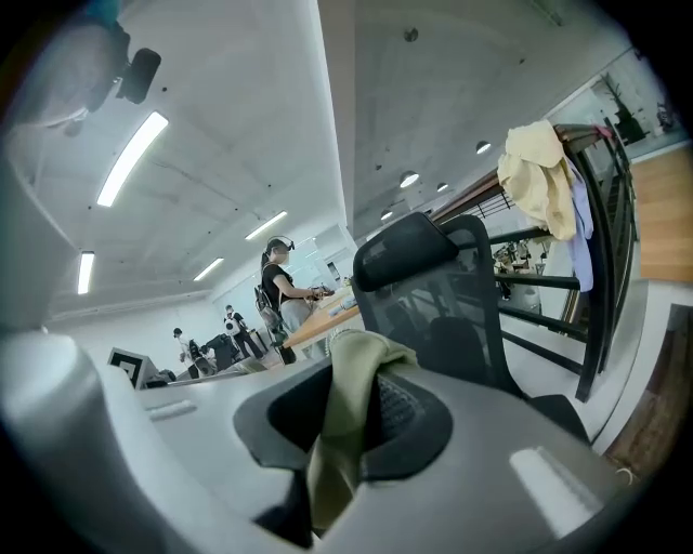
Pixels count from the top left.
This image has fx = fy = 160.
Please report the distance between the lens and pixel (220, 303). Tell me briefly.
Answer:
Pixel (220, 303) lies at roughly 469 centimeters from the camera.
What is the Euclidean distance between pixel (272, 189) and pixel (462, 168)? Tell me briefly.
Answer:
As the crow flies, pixel (272, 189) to pixel (462, 168) is 637 centimeters.
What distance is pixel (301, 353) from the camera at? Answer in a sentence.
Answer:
From where the picture was taken, pixel (301, 353) is about 86 centimeters away.
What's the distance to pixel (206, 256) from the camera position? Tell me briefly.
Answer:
The photo places pixel (206, 256) at a depth of 434 centimeters.
